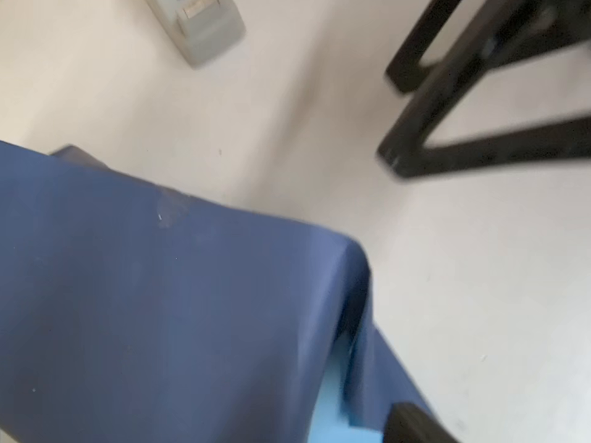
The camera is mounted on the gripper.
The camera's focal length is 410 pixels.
**Question:** Estimate the real-world distance between the point at (548, 414) and the point at (576, 292). In cm, please.
**Answer:** 5.8 centimetres

**Question:** Measure how far the point at (165, 10) and the point at (544, 143) are from each other. In cm, please.
**Answer:** 26.8 centimetres

**Question:** what depth is the point at (544, 143) at
In cm, please.
**Answer:** 15.0 centimetres

**Question:** Depth reading at the point at (576, 292) (cm)?
**Answer:** 25.3 centimetres

**Question:** How far away does the point at (548, 414) sit from the point where this was shot (cm)?
**Answer:** 23.8 centimetres

**Question:** Please report the distance between the lens and the point at (435, 319). In cm, please.
**Answer:** 25.4 centimetres

**Question:** From the camera's point of view, is the point at (287, 200) more than 60 centimetres away?
**Answer:** No

